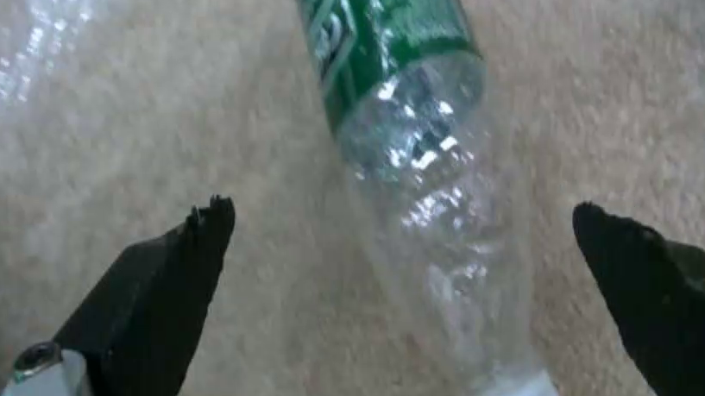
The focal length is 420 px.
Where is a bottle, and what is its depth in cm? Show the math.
Pixel: (437, 191)
Edge pixels: (353, 210), (513, 160)
Span in pixels = sqrt((513 - 353)^2 + (210 - 160)^2) = 168 px
Actual span: about 5.3 cm
Distance = focal length * actual span / span in pixels = 420 * 5.3 / 168 = 13.2 cm
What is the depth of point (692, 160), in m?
0.159
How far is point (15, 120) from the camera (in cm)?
22.2
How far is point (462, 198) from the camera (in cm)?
12.8
